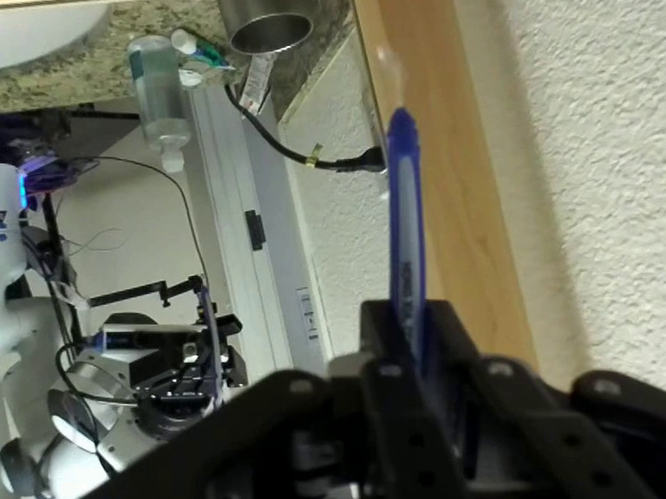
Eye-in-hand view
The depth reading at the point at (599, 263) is 405 mm.
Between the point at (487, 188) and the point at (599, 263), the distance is 83 mm.
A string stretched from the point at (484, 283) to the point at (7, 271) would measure 1148 mm.
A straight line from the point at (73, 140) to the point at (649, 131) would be 1204 mm long.
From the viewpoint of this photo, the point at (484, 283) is 409 mm away.
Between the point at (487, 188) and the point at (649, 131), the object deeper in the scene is the point at (487, 188).
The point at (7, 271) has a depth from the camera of 1267 mm.
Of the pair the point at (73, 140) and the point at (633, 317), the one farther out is the point at (73, 140).
